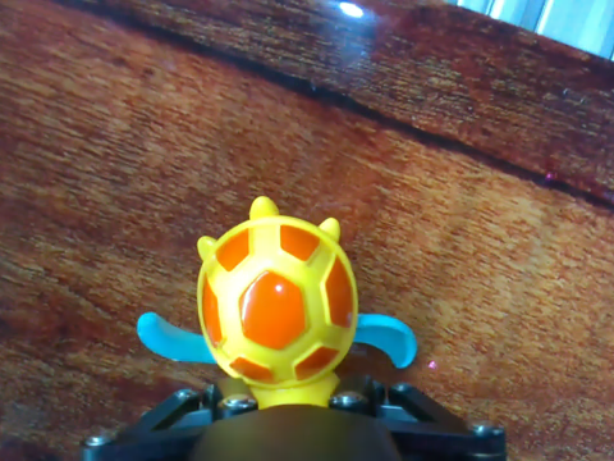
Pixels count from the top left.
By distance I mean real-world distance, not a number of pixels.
Straight-line distance, the point at (399,183) to the point at (49,185): 16.7 cm.
Going straight from the point at (39,265) to the point at (37,163) covers 4.9 cm.
From the lens, the point at (37,163) is about 27.5 cm away.
